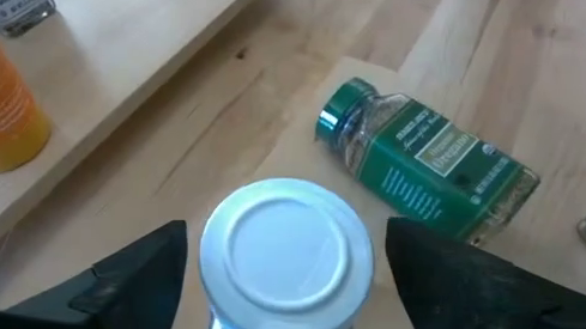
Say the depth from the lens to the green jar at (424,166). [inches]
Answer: 7.5 in
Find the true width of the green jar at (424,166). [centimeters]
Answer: 5.6 cm
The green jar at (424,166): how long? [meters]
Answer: 0.108 m
